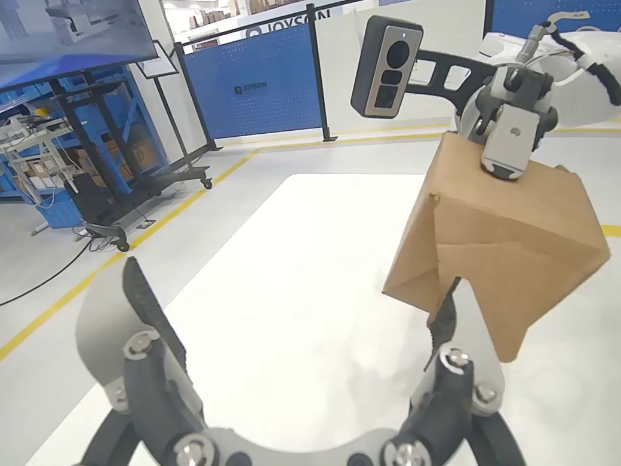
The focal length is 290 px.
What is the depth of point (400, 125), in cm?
281.2
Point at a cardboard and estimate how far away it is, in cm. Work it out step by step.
Location: (526, 240)
Endpoints: (411, 212), (578, 284)
Size in the image = √((578 − 411)² + (284 − 212)²) = 182 px
Actual size ≈ 8.4 cm
Distance = focal length × actual size / size in the image = 290 × 8.4 / 182 = 13.4 cm
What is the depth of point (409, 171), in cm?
210.5
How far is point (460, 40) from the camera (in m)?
2.208
